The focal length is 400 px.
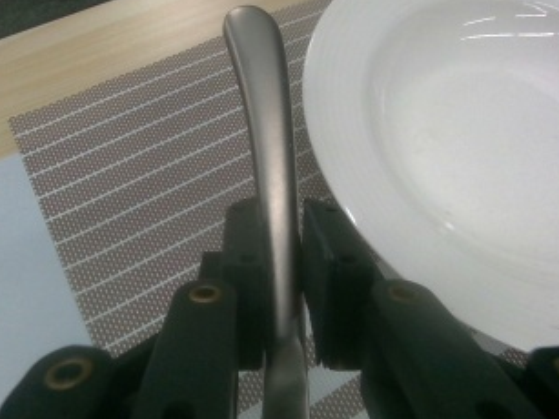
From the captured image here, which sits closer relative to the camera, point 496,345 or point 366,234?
point 366,234

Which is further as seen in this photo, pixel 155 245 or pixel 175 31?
pixel 175 31

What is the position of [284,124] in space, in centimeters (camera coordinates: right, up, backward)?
(0.1, 2.2, -10.3)

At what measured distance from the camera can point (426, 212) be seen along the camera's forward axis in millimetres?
179

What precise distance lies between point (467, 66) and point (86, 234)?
0.21 m

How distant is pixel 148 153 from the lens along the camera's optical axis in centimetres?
18.7

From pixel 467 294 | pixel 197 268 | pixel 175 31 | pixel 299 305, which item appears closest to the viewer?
pixel 299 305

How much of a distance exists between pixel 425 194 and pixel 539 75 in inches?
4.05

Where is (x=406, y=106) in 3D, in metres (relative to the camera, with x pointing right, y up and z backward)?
(0.063, 0.051, -0.203)

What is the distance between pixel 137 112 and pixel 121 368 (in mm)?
160

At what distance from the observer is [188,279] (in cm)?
16.7

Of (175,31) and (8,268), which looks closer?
(8,268)

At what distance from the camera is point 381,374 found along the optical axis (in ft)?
0.23

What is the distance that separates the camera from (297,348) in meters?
0.09

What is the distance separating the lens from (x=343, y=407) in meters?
0.15

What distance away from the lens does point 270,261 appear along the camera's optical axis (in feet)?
0.30

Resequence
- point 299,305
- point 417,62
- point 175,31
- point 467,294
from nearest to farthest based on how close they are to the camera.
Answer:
point 299,305, point 467,294, point 417,62, point 175,31

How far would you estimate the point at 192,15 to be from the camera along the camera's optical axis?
251 millimetres

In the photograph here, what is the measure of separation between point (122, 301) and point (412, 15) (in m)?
0.19

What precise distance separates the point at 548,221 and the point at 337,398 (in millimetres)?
125

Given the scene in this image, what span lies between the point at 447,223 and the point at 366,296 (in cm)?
11.7

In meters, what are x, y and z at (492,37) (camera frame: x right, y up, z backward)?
(0.112, 0.091, -0.218)

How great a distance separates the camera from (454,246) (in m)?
0.16
